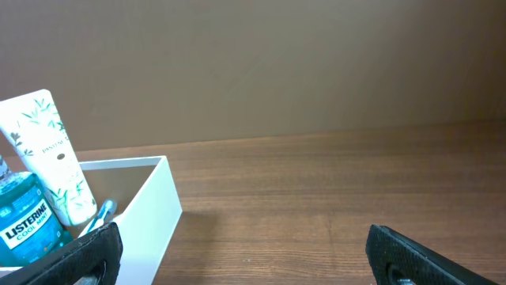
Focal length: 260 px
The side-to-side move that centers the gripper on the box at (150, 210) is 12.1 cm left.
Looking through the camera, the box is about 30.6 cm away.
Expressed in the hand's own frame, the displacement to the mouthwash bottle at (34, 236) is 24.7 cm left, 14.7 cm down and 14.5 cm forward.
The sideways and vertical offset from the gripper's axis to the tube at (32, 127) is 27.0 cm left and 4.3 cm down.
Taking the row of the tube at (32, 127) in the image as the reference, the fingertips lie below it.
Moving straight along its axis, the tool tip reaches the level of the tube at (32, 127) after 21.9 cm.
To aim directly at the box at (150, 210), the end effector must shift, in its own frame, down.
